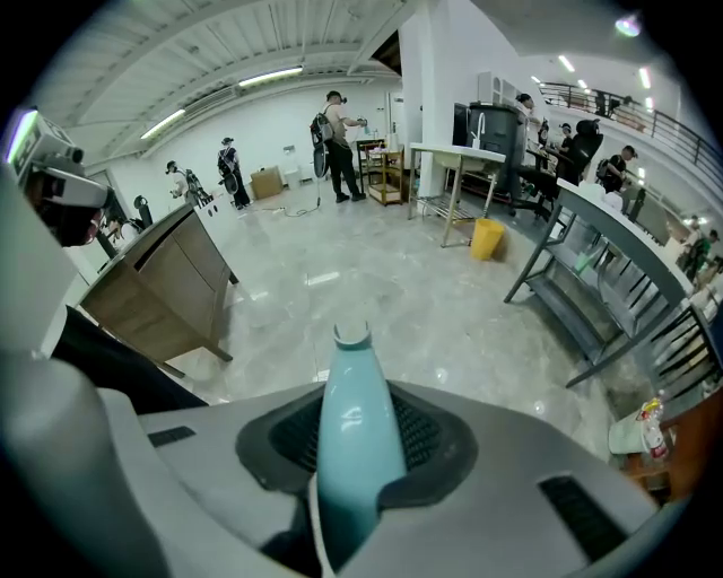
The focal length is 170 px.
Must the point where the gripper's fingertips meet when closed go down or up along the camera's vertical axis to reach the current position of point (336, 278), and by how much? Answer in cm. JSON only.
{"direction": "up", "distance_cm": 18.5}

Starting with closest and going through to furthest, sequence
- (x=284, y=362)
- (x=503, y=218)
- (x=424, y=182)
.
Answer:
(x=284, y=362)
(x=503, y=218)
(x=424, y=182)

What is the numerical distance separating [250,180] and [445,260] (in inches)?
192.14

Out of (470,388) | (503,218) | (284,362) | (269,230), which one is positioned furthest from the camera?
(269,230)

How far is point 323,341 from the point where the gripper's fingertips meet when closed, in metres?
0.835

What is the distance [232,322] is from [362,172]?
2.854 metres

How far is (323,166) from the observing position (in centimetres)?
195.4

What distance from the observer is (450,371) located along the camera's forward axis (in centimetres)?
73.3

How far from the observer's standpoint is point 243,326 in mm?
997

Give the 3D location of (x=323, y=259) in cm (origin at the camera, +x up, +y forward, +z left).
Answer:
(31.6, 140.8, 32.2)

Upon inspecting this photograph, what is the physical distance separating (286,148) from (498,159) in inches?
177.24

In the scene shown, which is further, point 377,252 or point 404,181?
point 404,181

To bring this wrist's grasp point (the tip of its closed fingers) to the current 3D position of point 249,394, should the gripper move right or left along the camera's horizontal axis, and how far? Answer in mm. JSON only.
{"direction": "left", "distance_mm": 560}

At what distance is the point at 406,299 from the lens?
1.055 meters

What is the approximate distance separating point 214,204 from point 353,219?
6.546ft

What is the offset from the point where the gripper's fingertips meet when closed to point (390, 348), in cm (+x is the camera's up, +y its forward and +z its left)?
(-21.3, 74.2, -15.4)

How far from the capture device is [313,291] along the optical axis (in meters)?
1.157

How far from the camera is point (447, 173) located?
5.089 feet

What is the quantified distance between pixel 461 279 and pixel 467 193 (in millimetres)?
1102

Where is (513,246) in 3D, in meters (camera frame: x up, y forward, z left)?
(0.406, 1.096, -1.236)

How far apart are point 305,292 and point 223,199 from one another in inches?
97.96

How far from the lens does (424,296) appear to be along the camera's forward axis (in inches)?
41.85

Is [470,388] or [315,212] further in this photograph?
[315,212]

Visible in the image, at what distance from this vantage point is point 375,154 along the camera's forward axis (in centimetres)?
205.5

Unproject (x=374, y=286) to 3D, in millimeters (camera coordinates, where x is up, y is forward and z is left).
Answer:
(69, 1154, -87)

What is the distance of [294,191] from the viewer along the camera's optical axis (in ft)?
11.194

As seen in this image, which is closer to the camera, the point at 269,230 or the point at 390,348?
the point at 390,348
